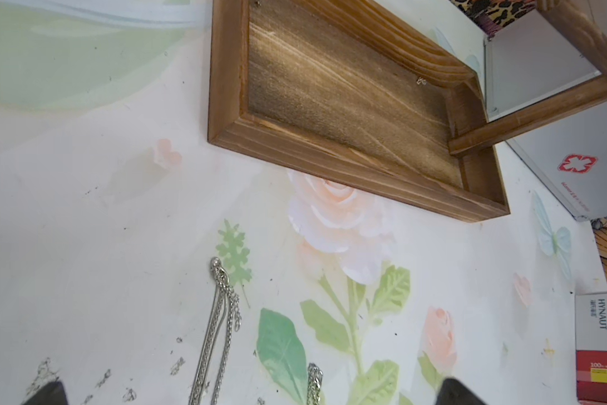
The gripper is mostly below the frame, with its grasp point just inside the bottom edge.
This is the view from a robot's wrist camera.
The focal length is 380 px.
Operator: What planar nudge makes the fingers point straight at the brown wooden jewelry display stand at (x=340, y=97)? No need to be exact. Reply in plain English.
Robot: Needs 7 centimetres to the right and 1 centimetre up to point at the brown wooden jewelry display stand.
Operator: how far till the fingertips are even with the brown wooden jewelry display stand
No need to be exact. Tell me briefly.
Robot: 25 centimetres forward.
